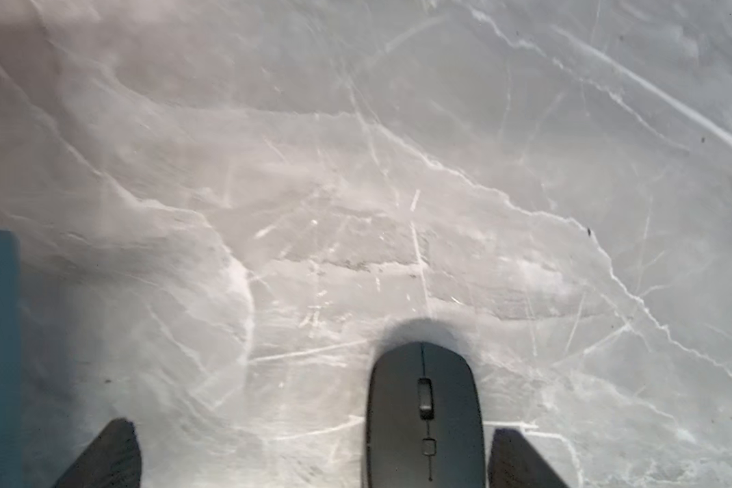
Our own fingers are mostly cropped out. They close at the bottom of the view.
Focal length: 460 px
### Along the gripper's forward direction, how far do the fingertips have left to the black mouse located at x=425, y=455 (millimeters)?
81

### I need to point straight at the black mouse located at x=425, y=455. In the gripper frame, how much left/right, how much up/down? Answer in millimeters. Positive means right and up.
[+41, -112]

